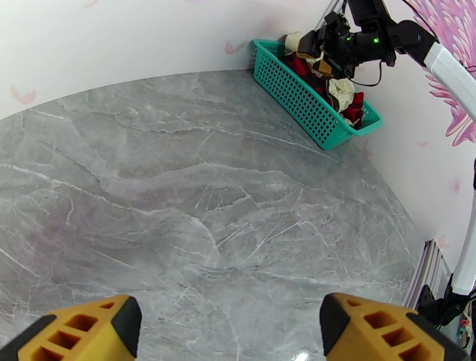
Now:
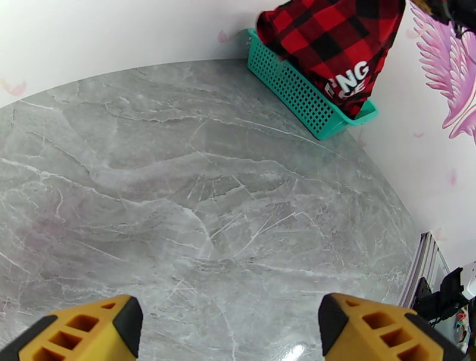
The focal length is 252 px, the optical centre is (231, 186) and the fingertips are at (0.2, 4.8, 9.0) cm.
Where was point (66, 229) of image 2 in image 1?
[76, 236]
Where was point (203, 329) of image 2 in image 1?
[208, 334]
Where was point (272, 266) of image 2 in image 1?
[277, 274]
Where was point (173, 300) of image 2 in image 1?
[180, 305]
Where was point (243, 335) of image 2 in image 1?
[247, 340]
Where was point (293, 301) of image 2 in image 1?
[297, 308]
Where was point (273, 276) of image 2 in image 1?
[278, 284]
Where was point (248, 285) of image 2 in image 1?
[253, 292]
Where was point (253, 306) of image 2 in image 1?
[257, 312]
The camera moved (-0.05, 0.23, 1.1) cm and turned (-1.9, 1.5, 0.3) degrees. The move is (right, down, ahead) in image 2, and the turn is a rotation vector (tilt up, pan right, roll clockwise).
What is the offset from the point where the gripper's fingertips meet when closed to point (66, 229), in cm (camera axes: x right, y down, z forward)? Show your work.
Same point in image 1: (76, 236)
Lens distortion: small
Corrected for the turn = (76, 236) rotated by (1.9, -1.5, -0.3) degrees = (68, 229)
Shift in x = 68 - 66 = 2 px, too small to triangulate
Depth: about 24.4 cm
Right of the camera: about -19.6 cm
Down from the camera: about 5.2 cm
From the fingertips = (right, down, depth) - fingertips = (-19.6, 5.2, 24.4) - (0.2, 4.8, 9.0) = (-19.8, 0.4, 15.4) cm
Between the fingers? no
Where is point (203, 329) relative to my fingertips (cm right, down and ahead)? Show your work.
Same point in image 1: (208, 334)
Lens distortion: small
Corrected for the turn = (208, 334) rotated by (1.9, -1.5, -0.3) degrees = (203, 323)
Shift in y = 323 - 329 = -6 px, too small to triangulate
Depth: about 24.7 cm
Right of the camera: about -3.2 cm
Down from the camera: about 16.3 cm
From the fingertips = (right, down, depth) - fingertips = (-3.2, 16.3, 24.7) - (0.2, 4.8, 9.0) = (-3.4, 11.5, 15.7) cm
Between the fingers? no
